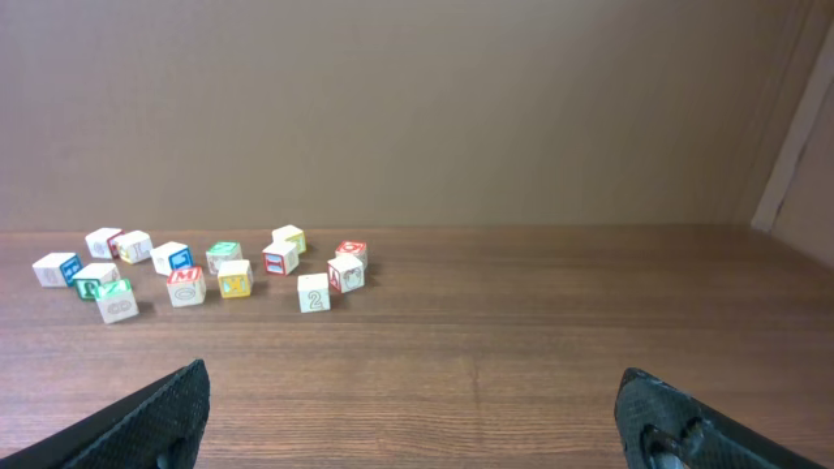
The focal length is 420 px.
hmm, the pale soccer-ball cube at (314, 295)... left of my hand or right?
left

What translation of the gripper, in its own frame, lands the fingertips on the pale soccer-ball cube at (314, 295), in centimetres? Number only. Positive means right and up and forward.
(-10.2, -16.5, 29.4)

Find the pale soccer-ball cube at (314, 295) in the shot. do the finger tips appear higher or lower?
Lower

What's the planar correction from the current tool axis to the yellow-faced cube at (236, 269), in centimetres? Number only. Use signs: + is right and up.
(-19.6, -15.6)

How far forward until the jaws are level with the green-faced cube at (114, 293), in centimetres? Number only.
28.0

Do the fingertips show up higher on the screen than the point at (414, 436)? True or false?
True

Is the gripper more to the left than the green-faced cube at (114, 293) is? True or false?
False

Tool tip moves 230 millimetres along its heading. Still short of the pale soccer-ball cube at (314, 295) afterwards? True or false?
True

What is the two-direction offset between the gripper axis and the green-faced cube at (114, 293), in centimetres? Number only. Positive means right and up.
(-29.9, -15.6)

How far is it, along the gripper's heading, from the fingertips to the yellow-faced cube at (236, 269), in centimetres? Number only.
33.1

